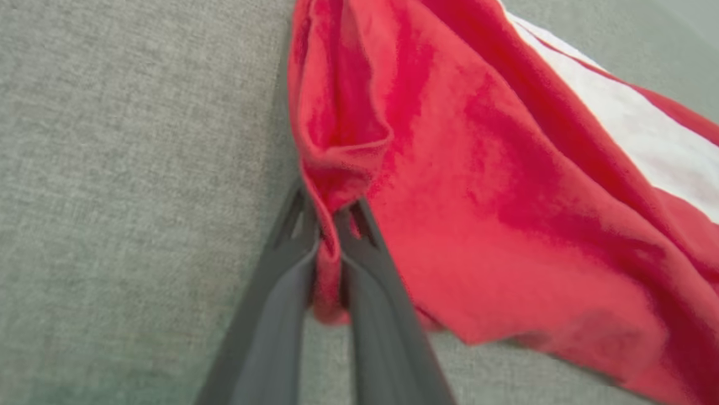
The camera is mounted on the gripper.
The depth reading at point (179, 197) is 0.104 m.
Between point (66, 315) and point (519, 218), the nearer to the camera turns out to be point (66, 315).
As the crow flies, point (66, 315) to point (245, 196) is 0.051 m.
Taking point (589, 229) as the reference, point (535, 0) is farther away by 0.071 m.
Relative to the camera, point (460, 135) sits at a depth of 0.147 m.
